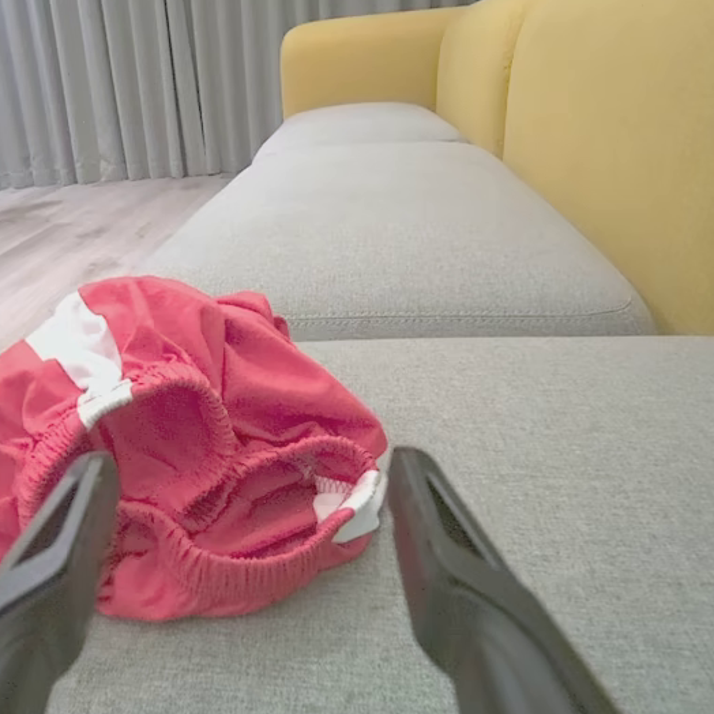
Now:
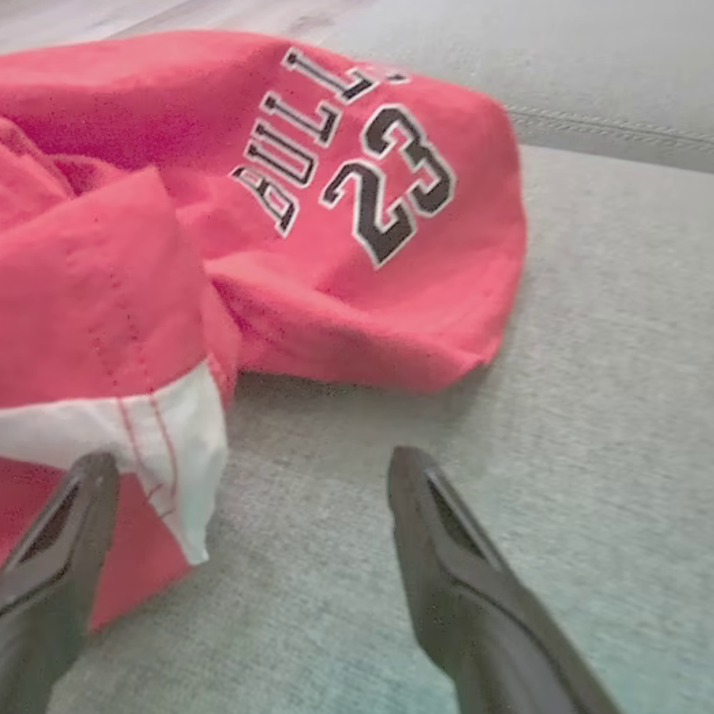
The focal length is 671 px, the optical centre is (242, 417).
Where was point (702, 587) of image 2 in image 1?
[376, 550]
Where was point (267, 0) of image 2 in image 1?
[58, 254]
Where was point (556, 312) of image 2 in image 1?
hidden
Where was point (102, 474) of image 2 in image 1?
on the gripper
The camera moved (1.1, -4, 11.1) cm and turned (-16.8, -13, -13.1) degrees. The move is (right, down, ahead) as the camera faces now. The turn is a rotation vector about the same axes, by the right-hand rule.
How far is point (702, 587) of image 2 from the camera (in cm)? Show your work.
In image 1: (376, 550)
Lens distortion: too large to triangulate
Depth: about 13.2 cm
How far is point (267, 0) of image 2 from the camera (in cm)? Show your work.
In image 1: (58, 254)
Lens distortion: small
Corrected for the turn = (58, 254) rotated by (16.8, 13, 13.1) degrees = (270, 7)
Disparity in y = 7 - 0 = 7 px, too small to triangulate
Depth: about 204.0 cm
